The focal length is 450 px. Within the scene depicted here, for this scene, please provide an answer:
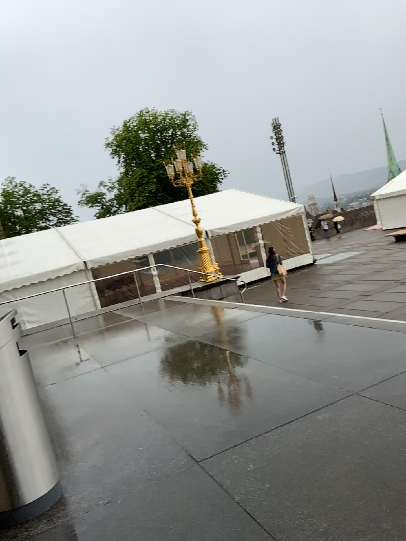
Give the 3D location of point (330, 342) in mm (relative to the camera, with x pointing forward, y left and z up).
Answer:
(4977, -1387, -808)

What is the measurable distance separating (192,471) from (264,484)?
0.54m

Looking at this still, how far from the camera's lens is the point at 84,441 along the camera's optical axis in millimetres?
3695

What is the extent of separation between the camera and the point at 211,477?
279cm

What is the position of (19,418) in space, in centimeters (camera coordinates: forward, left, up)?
(276, 113, -91)

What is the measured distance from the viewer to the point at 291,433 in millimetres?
3117

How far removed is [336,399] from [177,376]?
184cm

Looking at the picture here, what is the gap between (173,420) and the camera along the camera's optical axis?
3.76 meters

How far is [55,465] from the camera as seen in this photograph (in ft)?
10.8

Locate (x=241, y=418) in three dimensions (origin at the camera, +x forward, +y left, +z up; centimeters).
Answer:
(354, -29, -117)

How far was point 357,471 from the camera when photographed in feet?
8.23

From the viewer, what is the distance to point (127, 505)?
2711mm

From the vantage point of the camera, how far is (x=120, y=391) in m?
4.72

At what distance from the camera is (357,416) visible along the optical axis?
10.3 ft
